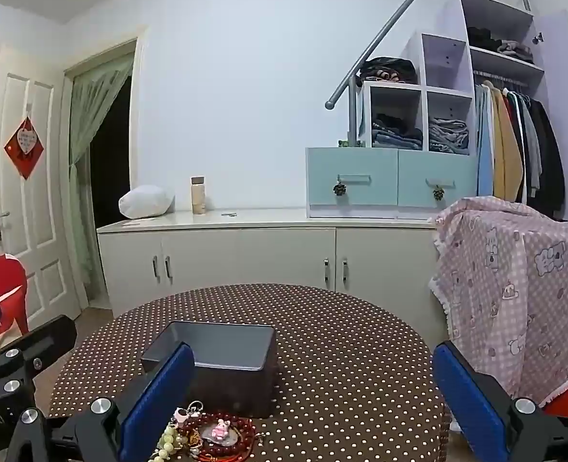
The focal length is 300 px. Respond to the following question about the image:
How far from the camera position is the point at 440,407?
25.3cm

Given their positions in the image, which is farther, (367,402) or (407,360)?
(407,360)

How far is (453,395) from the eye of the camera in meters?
0.080

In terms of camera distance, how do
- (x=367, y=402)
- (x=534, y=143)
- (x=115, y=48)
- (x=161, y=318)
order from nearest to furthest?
(x=367, y=402) < (x=161, y=318) < (x=534, y=143) < (x=115, y=48)

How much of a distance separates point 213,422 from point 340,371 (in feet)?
0.576

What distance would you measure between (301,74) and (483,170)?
1030 millimetres

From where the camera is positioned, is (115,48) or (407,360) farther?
(115,48)

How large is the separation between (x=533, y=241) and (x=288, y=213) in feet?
3.396

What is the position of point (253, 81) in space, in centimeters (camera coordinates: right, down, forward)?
(-18.0, -83.1, 150.0)

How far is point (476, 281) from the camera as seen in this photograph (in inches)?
32.89

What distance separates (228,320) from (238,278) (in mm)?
705

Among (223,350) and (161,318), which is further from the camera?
(161,318)

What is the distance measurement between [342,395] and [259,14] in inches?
73.39

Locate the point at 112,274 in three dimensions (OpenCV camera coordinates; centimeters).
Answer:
(-86.1, 19.3, 130.2)

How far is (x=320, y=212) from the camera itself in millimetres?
1212

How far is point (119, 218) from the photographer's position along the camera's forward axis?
2.226 metres

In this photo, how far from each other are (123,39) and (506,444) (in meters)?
2.417

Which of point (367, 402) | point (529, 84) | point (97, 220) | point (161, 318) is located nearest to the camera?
point (367, 402)

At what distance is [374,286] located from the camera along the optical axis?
3.696 ft

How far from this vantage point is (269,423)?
0.862 feet

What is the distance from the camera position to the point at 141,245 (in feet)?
4.092

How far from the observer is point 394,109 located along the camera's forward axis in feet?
4.557

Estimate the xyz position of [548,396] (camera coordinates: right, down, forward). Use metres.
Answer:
(0.904, 0.547, 0.589)
